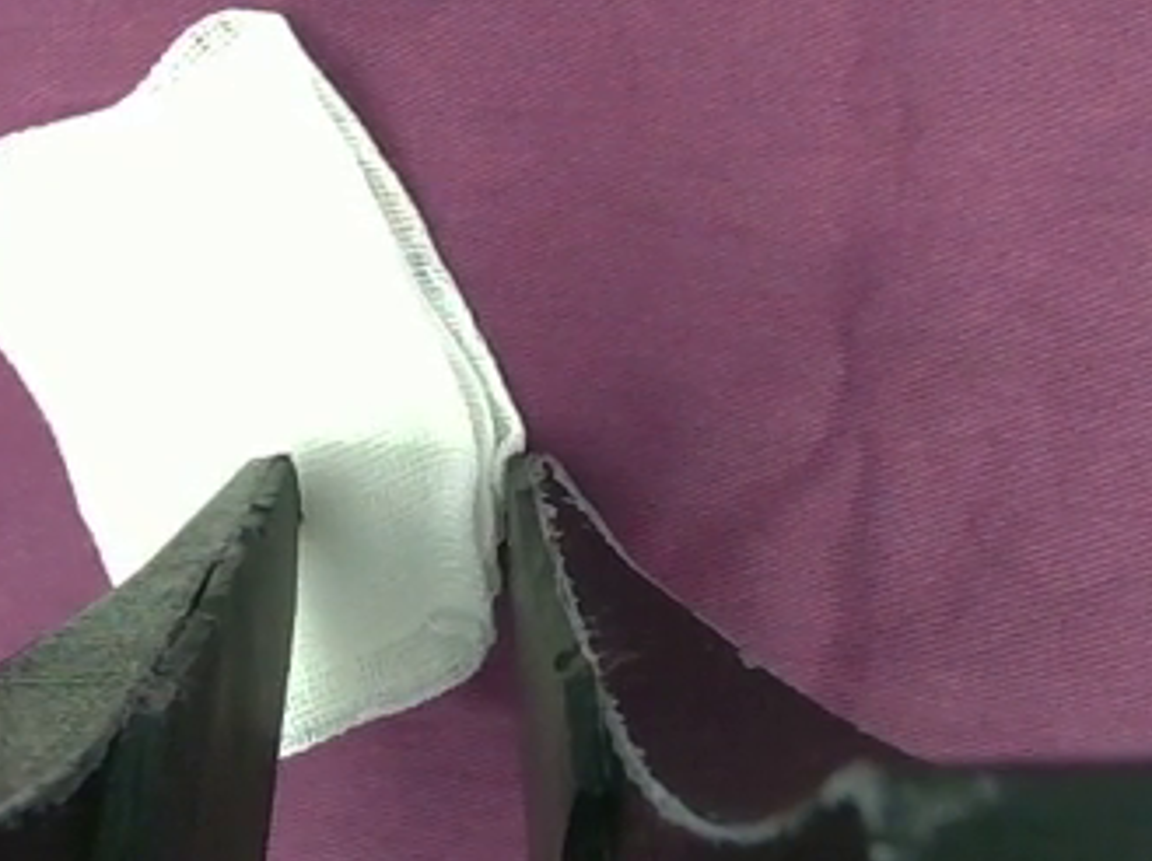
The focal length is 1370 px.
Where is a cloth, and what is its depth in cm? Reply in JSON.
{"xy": [197, 264], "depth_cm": 15.4}
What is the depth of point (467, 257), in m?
0.149
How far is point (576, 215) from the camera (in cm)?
14.5
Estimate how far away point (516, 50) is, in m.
0.144
